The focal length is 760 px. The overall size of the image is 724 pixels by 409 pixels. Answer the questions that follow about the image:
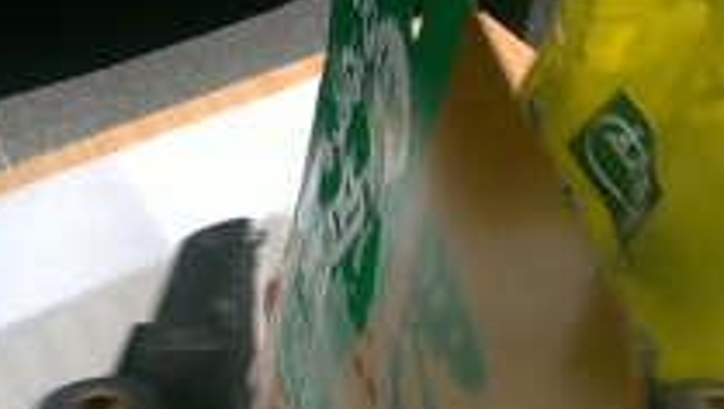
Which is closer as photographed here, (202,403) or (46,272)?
(202,403)

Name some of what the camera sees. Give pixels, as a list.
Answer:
- packet (379,344)

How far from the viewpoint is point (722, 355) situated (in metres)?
0.135

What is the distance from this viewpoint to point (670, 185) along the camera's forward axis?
0.508 feet

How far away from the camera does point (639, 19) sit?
0.571ft

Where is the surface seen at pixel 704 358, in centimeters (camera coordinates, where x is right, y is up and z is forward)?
(6.1, -2.8, 13.9)

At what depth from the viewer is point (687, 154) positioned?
15.1cm

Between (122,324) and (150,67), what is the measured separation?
132.6 cm

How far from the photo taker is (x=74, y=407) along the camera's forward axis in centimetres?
7.0

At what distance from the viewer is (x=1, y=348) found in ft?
0.754

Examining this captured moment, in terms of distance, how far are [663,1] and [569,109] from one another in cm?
3.1

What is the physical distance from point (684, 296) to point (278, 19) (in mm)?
1534

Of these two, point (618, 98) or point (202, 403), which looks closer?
point (202, 403)

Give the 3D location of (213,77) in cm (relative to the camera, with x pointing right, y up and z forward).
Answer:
(-29.6, 24.8, 147.9)

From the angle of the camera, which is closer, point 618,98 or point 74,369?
point 618,98

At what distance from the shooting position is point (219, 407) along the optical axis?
8.1 cm

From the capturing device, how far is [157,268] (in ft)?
0.832

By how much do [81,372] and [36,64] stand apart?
1.114m
